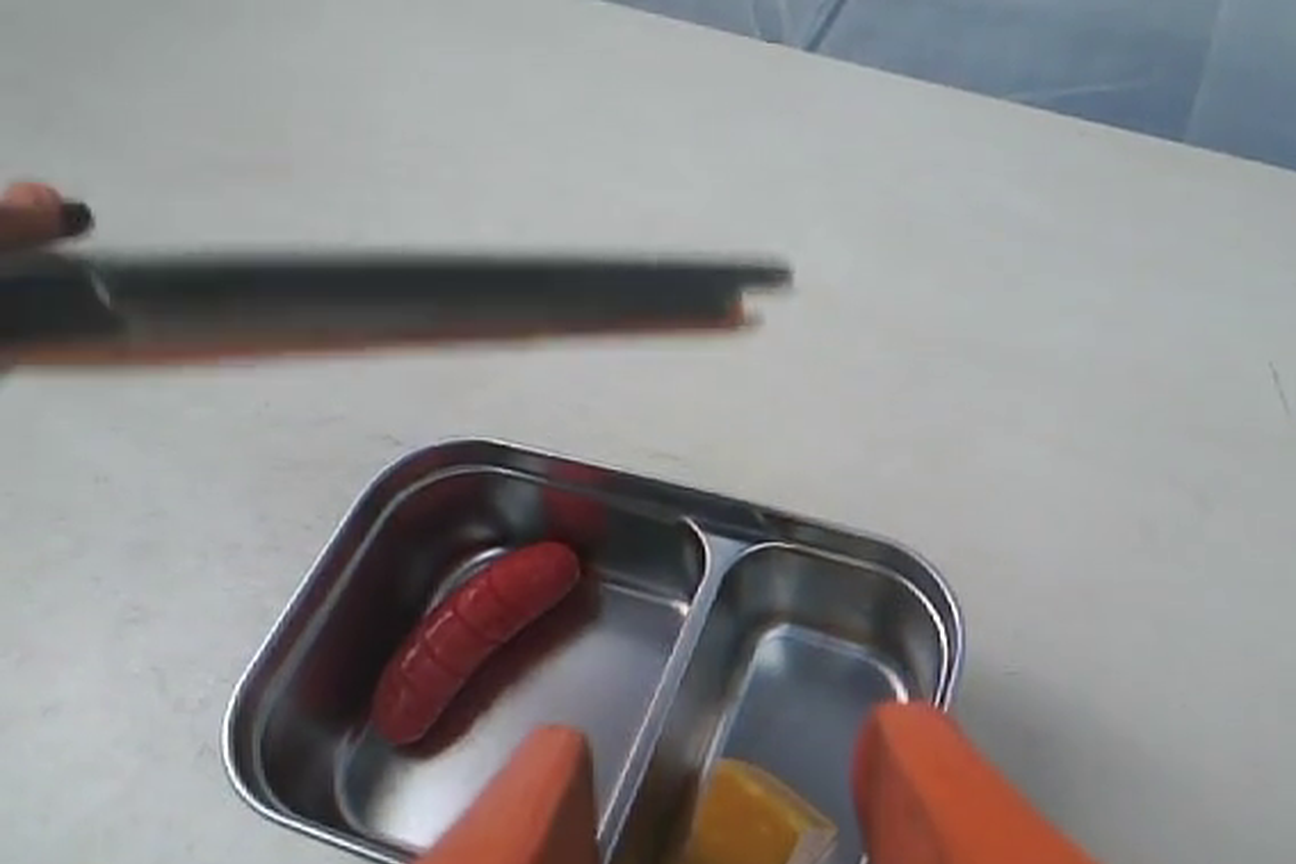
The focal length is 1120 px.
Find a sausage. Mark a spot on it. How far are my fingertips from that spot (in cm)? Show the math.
Where the fingertips would meet: pixel (741, 813), depth ≈ 12.0 cm
Sausage: pixel (530, 580), depth ≈ 42.9 cm
Ahead = object depth - fingertip depth = 42.9 - 12.0 = 30.9 cm
Right of the fingertips ≈ -7.6 cm
Down from the fingertips ≈ -0.2 cm
Straight-line distance = √(ahead² + right² + down²) = √(30.9² + (-7.6)² + (-0.2)²) = 31.8 cm
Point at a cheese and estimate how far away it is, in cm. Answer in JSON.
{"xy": [758, 844], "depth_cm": 34.9}
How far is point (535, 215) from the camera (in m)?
0.60
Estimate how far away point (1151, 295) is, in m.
0.54
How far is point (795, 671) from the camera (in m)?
0.43
